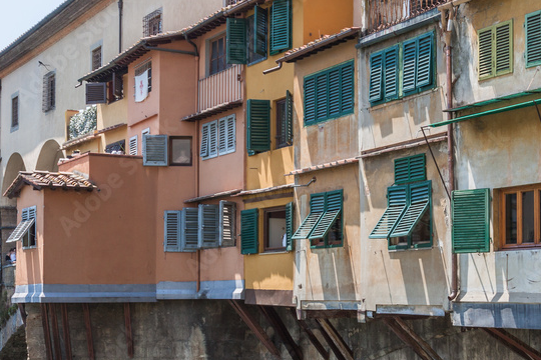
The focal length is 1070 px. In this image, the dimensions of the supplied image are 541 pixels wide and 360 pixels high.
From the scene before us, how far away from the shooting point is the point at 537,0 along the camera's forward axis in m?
12.5

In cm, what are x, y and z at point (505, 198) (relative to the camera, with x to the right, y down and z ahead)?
(291, 23, 1309)

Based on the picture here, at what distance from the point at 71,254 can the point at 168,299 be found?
2100mm

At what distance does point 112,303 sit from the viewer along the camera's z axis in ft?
71.0

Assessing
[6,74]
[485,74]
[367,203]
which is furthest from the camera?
[6,74]

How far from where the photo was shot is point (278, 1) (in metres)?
18.7

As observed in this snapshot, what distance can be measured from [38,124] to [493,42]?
77.4 feet

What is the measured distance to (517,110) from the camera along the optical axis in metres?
12.7

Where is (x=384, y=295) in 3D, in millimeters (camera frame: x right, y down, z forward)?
(1646, 1676, 15362)

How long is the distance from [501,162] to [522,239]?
984 mm

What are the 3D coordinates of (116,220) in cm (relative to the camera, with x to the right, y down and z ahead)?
(-307, 82, 2161)

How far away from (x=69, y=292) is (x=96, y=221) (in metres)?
1.51

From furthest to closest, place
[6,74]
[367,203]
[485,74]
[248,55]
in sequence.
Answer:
[6,74] > [248,55] > [367,203] > [485,74]

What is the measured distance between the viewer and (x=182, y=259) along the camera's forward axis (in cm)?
2150

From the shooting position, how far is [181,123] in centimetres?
2196

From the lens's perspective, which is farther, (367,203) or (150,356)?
(150,356)

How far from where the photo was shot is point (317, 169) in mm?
17269

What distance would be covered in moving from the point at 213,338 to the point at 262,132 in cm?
439

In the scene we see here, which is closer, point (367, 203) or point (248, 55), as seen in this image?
point (367, 203)

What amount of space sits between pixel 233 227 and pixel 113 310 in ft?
11.1

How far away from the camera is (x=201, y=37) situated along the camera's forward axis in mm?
21791

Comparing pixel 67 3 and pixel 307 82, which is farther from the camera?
pixel 67 3

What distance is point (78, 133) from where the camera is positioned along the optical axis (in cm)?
2915
